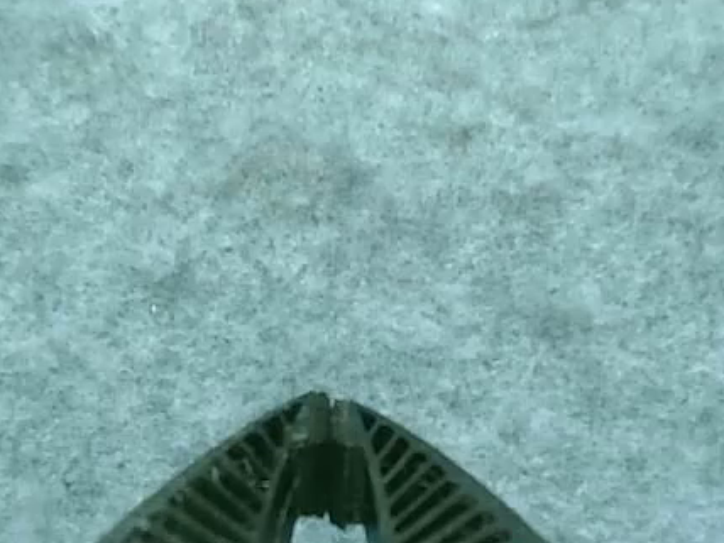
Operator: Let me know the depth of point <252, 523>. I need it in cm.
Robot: 9.9
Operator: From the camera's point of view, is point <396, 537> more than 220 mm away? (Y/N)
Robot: N
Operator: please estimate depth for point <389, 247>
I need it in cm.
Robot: 15.3
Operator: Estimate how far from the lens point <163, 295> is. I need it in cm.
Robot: 15.4
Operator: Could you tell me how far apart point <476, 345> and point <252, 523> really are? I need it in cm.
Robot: 6.4
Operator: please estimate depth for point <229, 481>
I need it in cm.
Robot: 10.6
